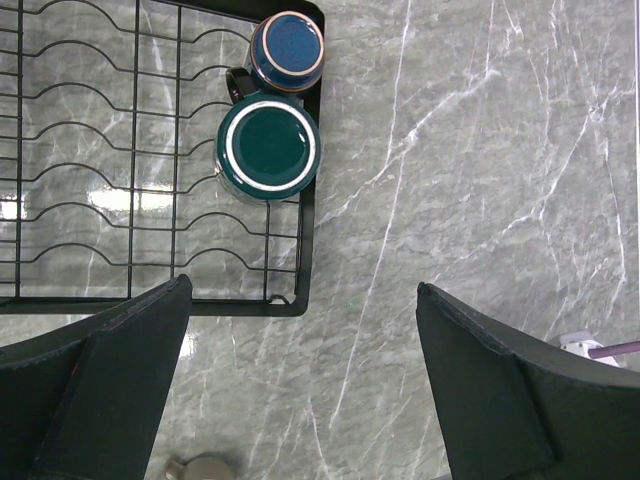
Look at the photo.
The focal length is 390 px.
The dish rack seen at x=305, y=249 is offset from the dark teal mug seen at x=268, y=148, in the camera's directions, by 1.0 in right, 3.1 in down and 3.1 in forward.
Horizontal direction the navy mug seen at x=286, y=50 must be moved in the image to align with the gripper: right.
For the dish rack seen at x=305, y=249 versus the navy mug seen at x=286, y=50 in the camera frame, the vertical direction is down.
